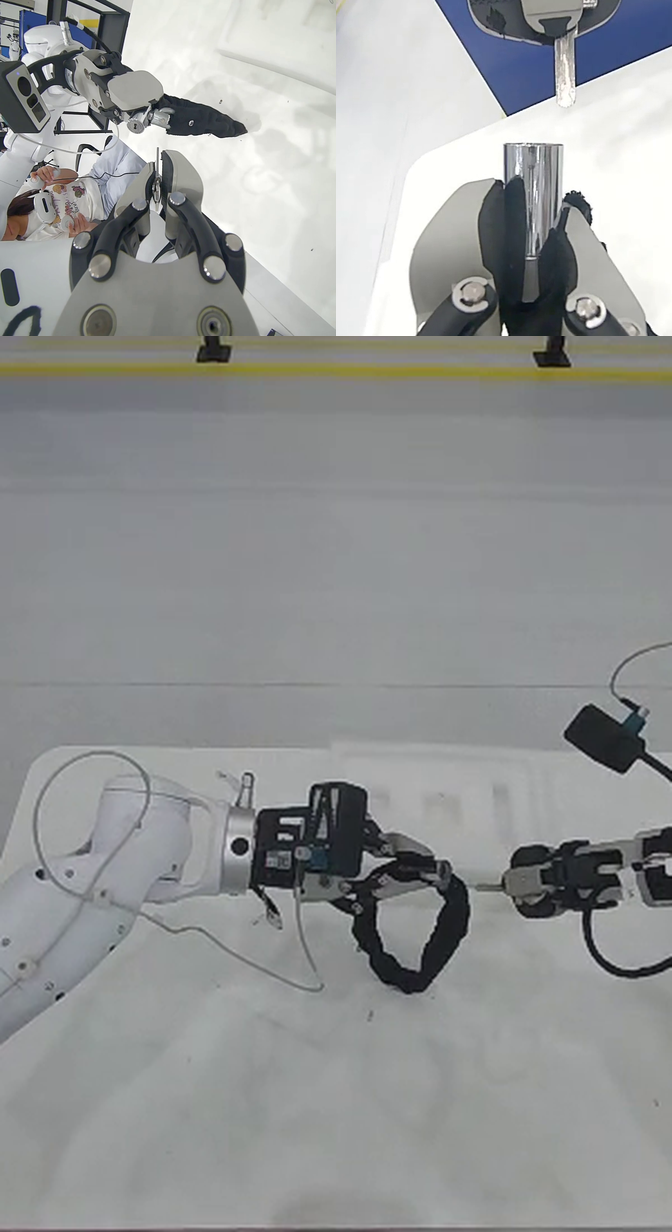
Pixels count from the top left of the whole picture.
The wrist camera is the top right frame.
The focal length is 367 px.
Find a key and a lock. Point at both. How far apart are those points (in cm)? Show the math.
Key: pixel (566, 71), depth ≈ 14.1 cm
Lock: pixel (532, 166), depth ≈ 11.7 cm
Difference in the image plane ≈ 4.2 cm
Depth difference = 14.1 - 11.7 = 2.4 cm
Distance = √(difference in the image plane² + depth difference²) = √(4.2² + 2.4²) = 4.8 cm
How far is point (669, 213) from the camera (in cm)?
41.2
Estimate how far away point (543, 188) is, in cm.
11.4
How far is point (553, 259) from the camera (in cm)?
11.1
